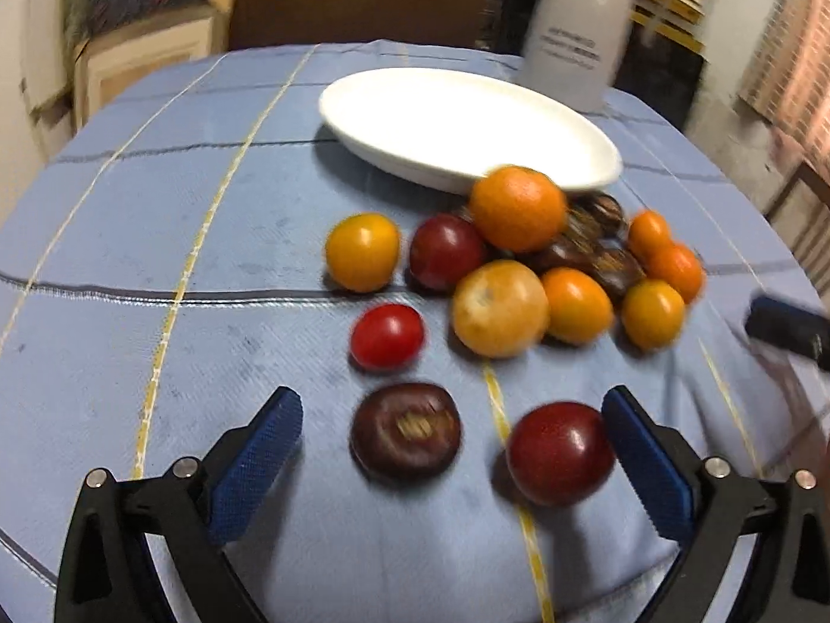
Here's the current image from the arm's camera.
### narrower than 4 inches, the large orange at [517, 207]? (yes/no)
Yes.

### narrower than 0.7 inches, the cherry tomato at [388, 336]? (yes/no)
No.

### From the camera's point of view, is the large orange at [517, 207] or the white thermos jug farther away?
The white thermos jug.

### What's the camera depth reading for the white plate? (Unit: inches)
12.3 inches.

